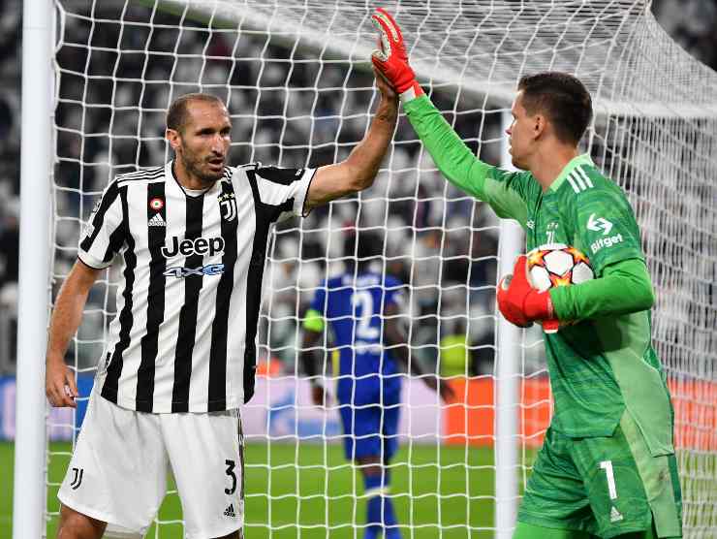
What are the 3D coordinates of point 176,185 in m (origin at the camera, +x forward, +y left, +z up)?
(7.75, 0.62, 0.28)

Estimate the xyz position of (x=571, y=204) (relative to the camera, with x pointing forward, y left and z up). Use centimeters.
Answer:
(611, -57, 18)

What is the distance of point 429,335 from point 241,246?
636 inches

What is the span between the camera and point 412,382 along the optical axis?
22906 mm

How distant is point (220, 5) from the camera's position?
30.9ft

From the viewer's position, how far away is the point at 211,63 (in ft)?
94.4

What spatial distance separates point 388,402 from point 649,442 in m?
7.32

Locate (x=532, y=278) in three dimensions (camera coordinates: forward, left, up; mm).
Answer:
(5945, -453, -24)

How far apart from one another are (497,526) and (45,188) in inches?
120

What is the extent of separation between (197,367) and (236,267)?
0.37 metres

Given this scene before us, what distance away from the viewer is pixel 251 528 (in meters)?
14.1

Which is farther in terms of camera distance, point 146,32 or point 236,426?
point 146,32

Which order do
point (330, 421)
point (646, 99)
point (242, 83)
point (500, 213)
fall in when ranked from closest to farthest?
point (500, 213), point (646, 99), point (330, 421), point (242, 83)

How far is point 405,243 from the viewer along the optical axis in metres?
25.6

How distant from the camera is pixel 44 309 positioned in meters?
8.55

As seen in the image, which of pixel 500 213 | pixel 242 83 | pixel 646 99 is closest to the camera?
pixel 500 213

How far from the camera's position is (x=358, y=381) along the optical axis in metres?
13.4

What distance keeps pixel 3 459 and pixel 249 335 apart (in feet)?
43.7

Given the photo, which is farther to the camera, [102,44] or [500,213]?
[102,44]

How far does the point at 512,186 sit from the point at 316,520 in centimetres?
869

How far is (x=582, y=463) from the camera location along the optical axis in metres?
6.08

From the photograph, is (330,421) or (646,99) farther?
(330,421)

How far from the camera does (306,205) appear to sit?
785 centimetres
